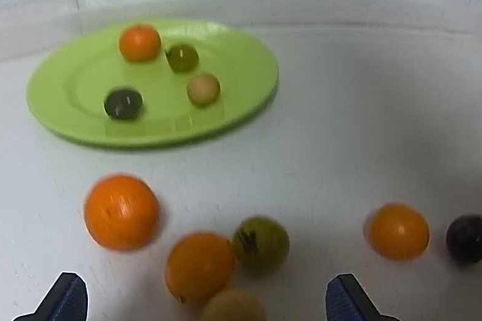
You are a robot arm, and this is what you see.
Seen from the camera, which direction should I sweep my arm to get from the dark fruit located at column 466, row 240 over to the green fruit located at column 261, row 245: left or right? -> Left
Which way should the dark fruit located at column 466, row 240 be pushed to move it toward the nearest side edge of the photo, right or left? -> Right
